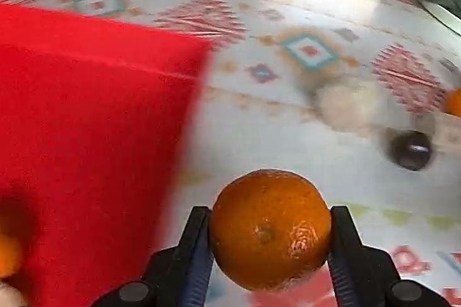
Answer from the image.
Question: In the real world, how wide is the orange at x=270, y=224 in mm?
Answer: 34

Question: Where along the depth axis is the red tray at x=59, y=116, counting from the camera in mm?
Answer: 208

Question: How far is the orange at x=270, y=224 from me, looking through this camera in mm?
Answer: 99

